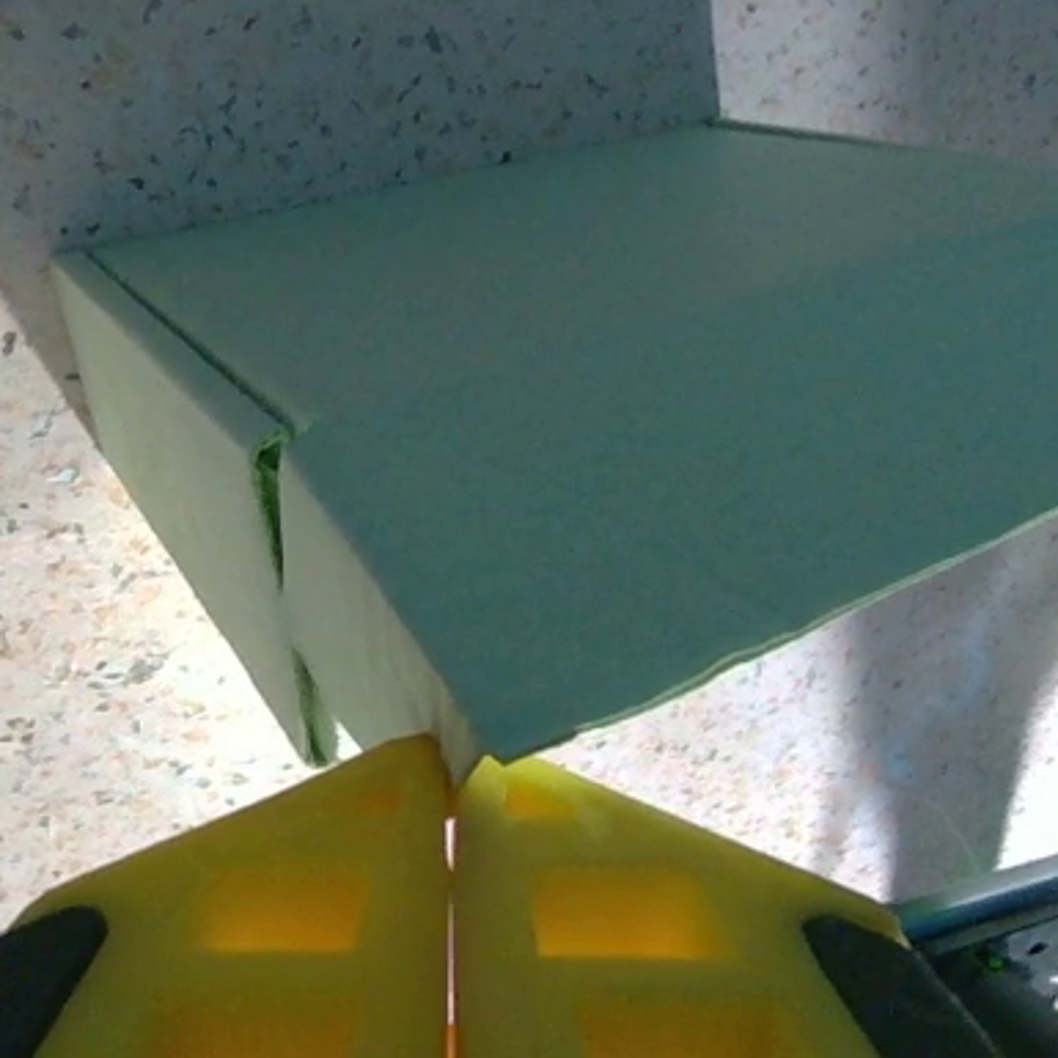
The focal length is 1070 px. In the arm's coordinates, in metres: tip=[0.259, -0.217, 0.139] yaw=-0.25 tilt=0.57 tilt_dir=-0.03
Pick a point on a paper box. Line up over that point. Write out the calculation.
Paper box: at (501, 452)
Going straight down, the gripper lands at: (314, 646)
Offset right in the image: about 0.018 m
Offset up in the image: about 0.021 m
Image right, in the arm's axes = (cos(yaw), sin(yaw)) = (cos(-0.25), sin(-0.25)) = (0.969, -0.247)
Image up, in the arm's axes = (-sin(yaw), cos(yaw)) = (0.247, 0.969)
Move = offset right * image right + offset up * image up = 0.018 * (0.969, -0.247) + 0.021 * (0.247, 0.969) = (0.023, 0.016) m
Goal = tip + move = (0.259, -0.217) + (0.023, 0.016) = (0.282, -0.201) m
Length of the move = sqrt(0.023^2 + 0.016^2) = 0.028 m
Lined up already (within 0.02 m)? 0.028 >= 0.02, so no
